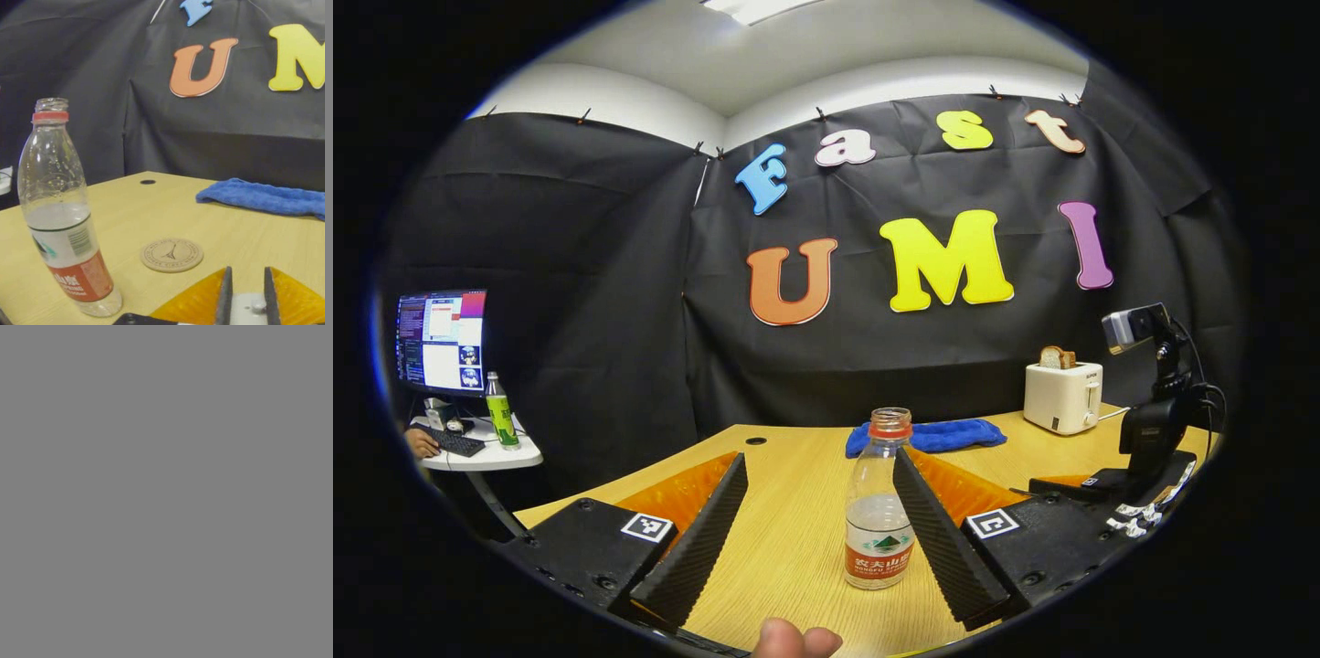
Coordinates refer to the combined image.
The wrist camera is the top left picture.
From the viewpoint, the point at (x=151, y=175) is farther than the point at (x=281, y=141) by approximately 13.2 inches.
The point at (x=319, y=143) appears at a camera distance of 18.7 inches.
The nearer to the camera, of the point at (x=198, y=80) and the point at (x=297, y=135), is the point at (x=297, y=135).
Ranking the point at (x=224, y=24) and the point at (x=140, y=304) by depth, the farther comes out as the point at (x=224, y=24).
Between the point at (x=151, y=175) and the point at (x=319, y=143), the distance is 25.7 inches.
Measured in 3D, the distance from the point at (x=198, y=80) to the point at (x=281, y=141) is 18.1 inches.
